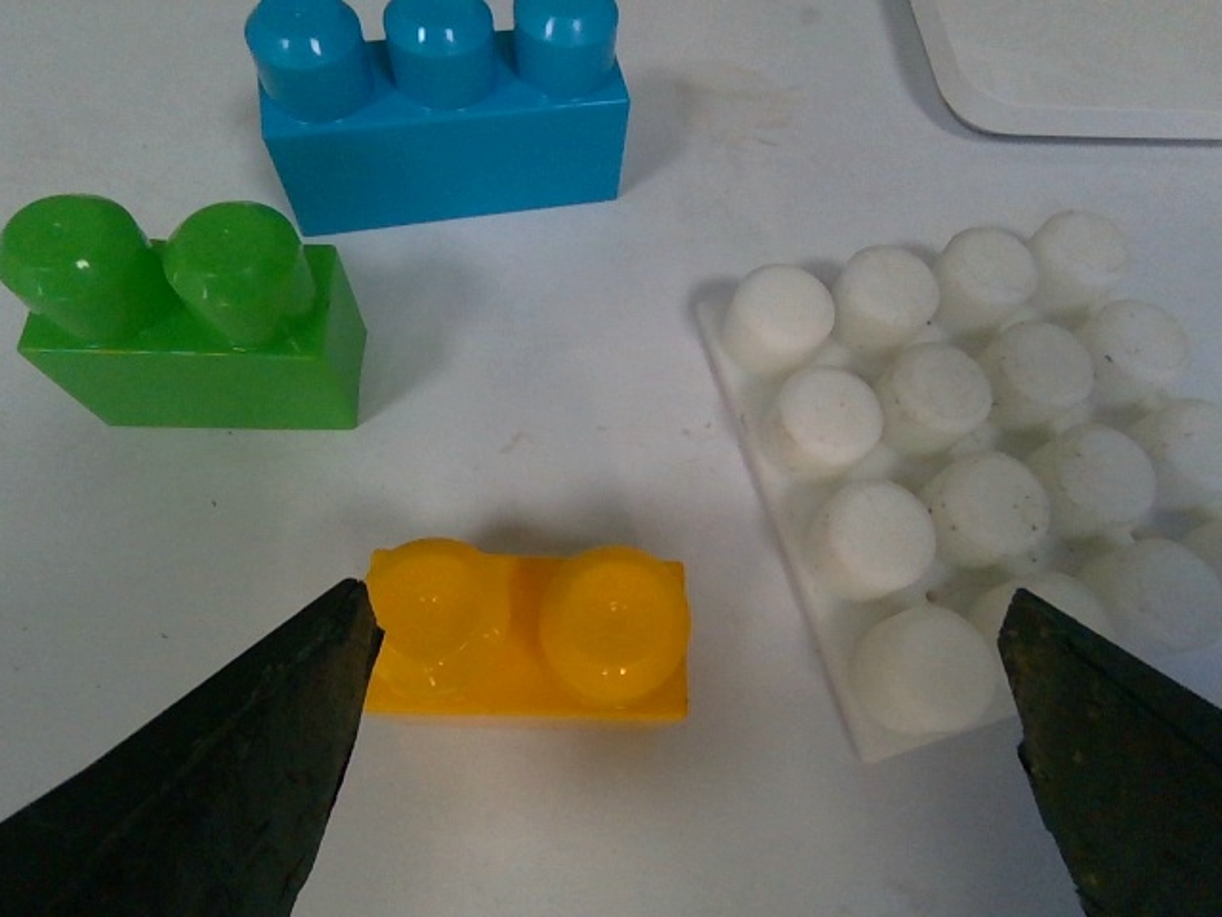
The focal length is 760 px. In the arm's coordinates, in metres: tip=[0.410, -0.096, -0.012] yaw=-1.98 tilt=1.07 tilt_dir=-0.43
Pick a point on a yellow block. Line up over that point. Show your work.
Yellow block: at (526, 631)
Spot straight below the gripper: (658, 671)
Offset right in the picture ≈ -0.023 m
Offset up in the picture ≈ 0.010 m
Picture right, in the arm's axes = (cos(yaw), sin(yaw)) = (cos(-1.98), sin(-1.98)) = (-0.398, -0.917)
Picture up, in the arm's axes = (-sin(yaw), cos(yaw)) = (0.917, -0.398)
Move = offset right * picture right + offset up * picture up = -0.023 * (-0.398, -0.917) + 0.010 * (0.917, -0.398) = (0.018, 0.017) m
Goal = tip + move = (0.410, -0.096) + (0.018, 0.017) = (0.428, -0.079) m
Length of the move = sqrt(0.018^2 + 0.017^2) = 0.025 m
Lined up to begin with (within 0.02 m)? 0.025 >= 0.02, so no
